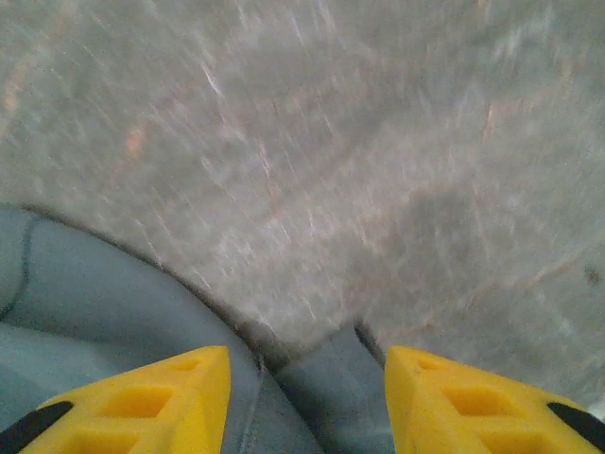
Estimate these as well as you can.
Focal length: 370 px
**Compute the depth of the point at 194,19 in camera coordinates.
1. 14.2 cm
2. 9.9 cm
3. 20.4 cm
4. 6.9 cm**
3

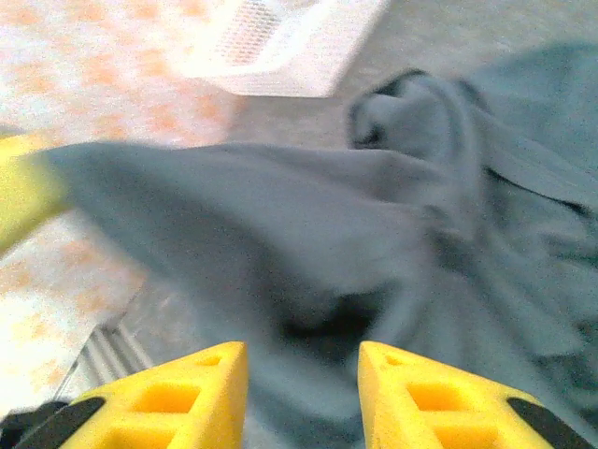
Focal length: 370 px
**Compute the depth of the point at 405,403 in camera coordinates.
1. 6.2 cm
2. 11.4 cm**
1

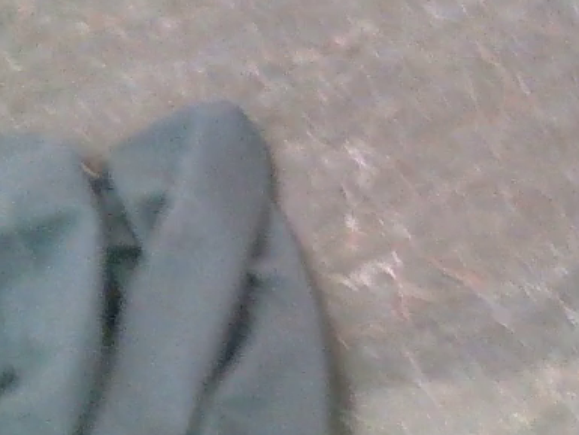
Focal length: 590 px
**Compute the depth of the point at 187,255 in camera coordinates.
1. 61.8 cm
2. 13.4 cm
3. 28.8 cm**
3

